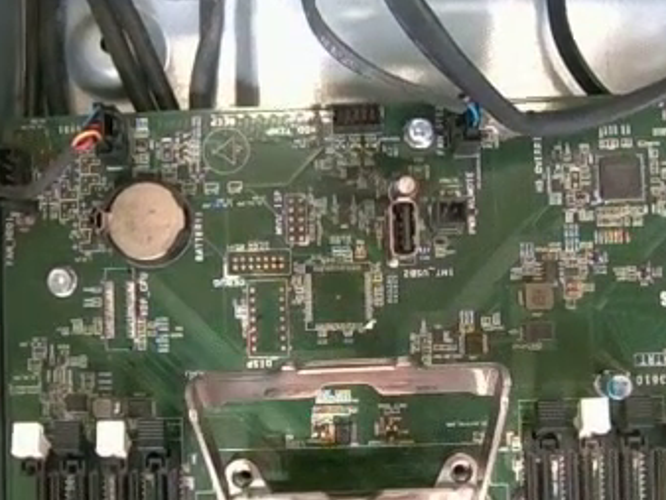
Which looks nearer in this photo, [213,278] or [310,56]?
[213,278]

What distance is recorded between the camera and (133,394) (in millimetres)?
199

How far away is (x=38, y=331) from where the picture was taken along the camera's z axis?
20.1cm

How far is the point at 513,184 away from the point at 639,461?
7.7cm

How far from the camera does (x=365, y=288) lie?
0.663ft

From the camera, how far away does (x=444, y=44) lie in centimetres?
16.4

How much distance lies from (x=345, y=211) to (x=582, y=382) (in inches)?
2.94

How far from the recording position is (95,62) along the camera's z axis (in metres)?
0.227

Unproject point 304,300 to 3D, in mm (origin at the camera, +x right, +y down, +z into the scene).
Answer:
(-7, 13, 202)

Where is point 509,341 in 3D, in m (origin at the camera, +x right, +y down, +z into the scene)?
(0.045, 0.024, 0.200)

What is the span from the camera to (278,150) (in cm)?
20.8

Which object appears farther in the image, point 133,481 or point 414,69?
point 414,69

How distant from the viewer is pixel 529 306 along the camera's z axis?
0.653ft

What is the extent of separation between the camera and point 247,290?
0.664 feet

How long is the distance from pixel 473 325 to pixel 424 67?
7.3 centimetres

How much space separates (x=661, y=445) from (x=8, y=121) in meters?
0.188

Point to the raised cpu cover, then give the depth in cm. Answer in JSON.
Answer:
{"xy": [349, 378], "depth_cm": 19.8}
